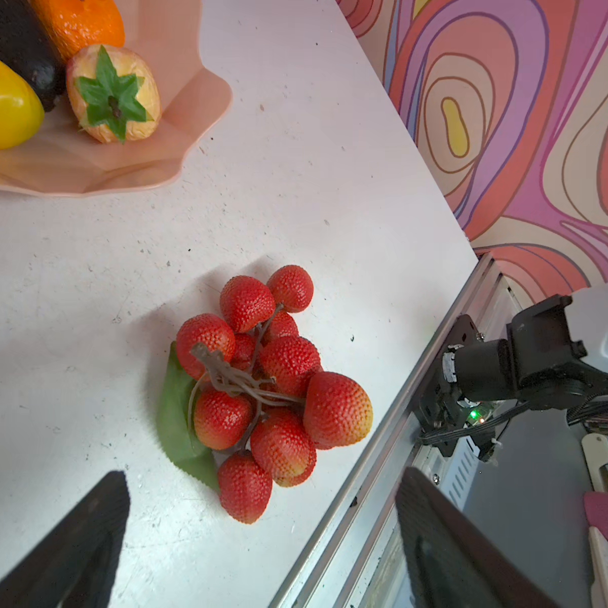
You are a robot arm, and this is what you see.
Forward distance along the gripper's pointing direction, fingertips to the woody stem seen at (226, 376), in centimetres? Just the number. 7.6
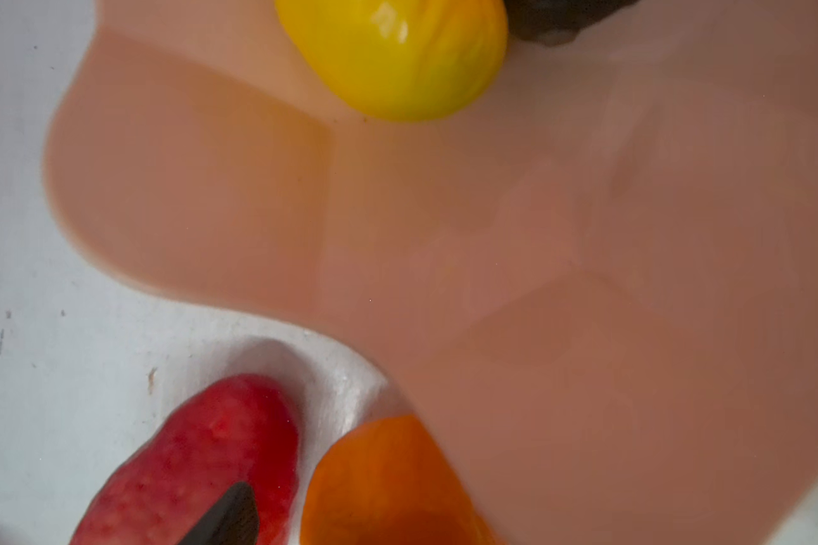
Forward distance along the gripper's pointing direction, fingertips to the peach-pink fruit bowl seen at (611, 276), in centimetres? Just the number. 1.9
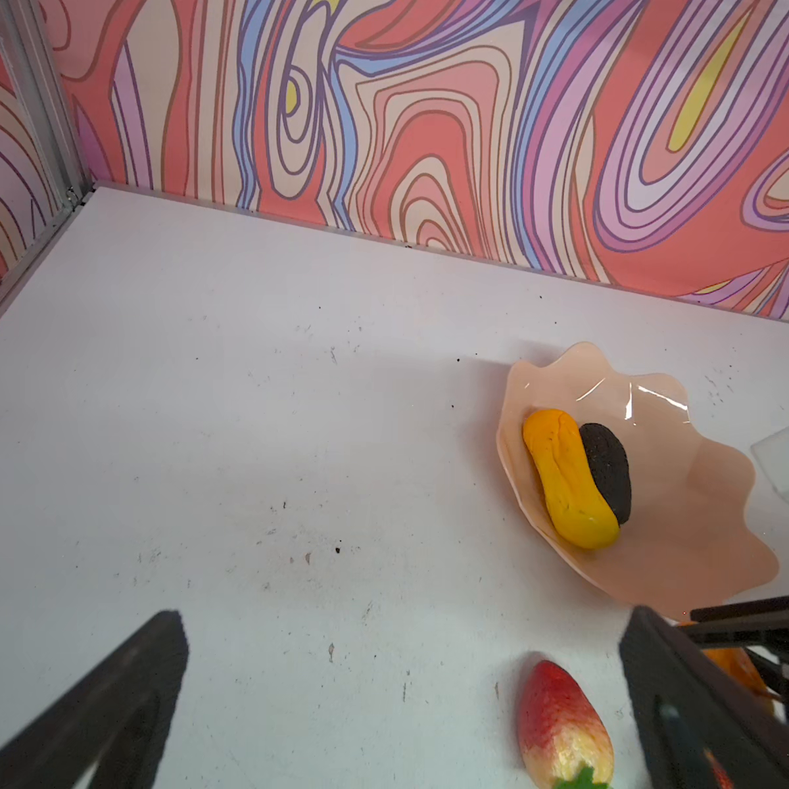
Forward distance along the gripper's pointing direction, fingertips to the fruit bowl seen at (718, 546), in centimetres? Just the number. 22.0
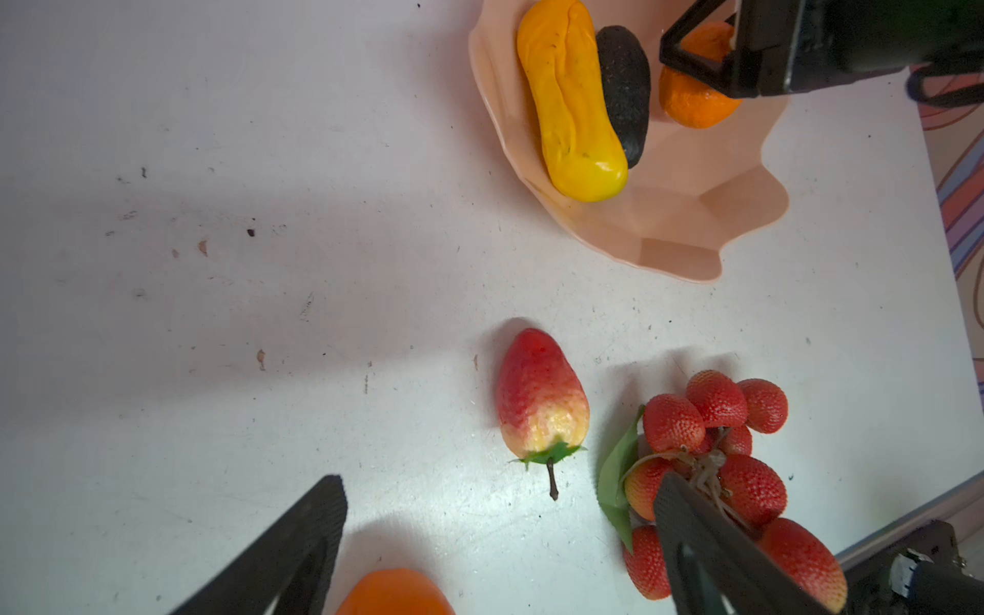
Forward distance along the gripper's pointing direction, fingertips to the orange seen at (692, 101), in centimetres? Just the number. 20.6
